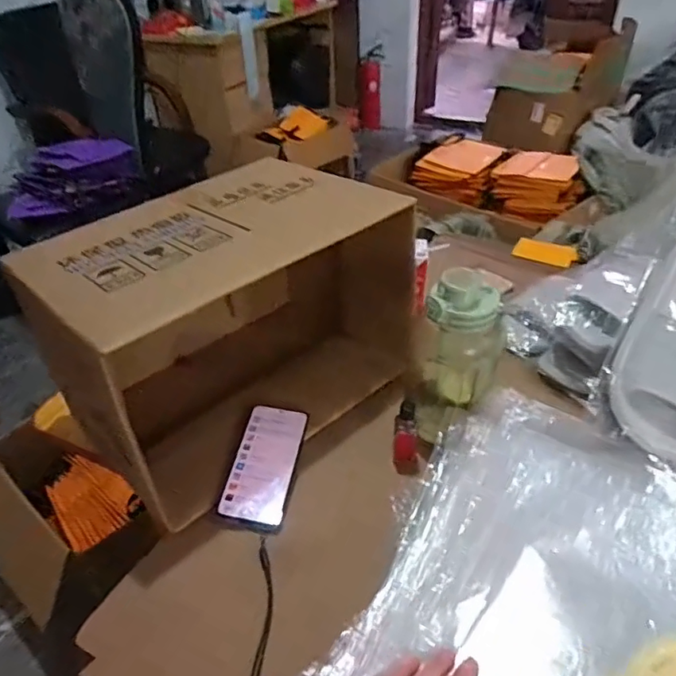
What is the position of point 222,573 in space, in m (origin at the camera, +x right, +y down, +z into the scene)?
(-0.121, 0.246, 0.540)

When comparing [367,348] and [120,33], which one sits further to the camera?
[120,33]

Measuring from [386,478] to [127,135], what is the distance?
194.1 cm

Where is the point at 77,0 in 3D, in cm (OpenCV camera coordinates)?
(-84.9, -108.5, 187.4)

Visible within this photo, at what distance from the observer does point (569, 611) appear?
0.478m

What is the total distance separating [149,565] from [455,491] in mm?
333

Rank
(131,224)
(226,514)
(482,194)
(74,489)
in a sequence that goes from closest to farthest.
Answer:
(226,514)
(131,224)
(74,489)
(482,194)

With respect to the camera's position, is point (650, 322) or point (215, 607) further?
point (650, 322)

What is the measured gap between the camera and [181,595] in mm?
524

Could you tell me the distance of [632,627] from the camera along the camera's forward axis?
46.5 centimetres

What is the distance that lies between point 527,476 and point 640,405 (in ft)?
0.649

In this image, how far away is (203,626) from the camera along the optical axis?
0.502 metres

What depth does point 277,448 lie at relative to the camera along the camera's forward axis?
65.7 centimetres

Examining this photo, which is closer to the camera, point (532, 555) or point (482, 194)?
point (532, 555)

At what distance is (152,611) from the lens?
1.677 ft

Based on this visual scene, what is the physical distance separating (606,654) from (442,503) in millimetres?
190

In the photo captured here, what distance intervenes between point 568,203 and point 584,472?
176.2cm

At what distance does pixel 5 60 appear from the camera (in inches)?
81.81

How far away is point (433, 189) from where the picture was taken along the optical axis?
8.081 ft

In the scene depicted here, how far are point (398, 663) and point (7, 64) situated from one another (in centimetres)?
244.0

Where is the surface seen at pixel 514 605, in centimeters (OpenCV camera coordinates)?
(16.4, 24.9, 48.2)

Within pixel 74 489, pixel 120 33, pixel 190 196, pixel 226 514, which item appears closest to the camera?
pixel 226 514

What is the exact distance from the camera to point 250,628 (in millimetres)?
502
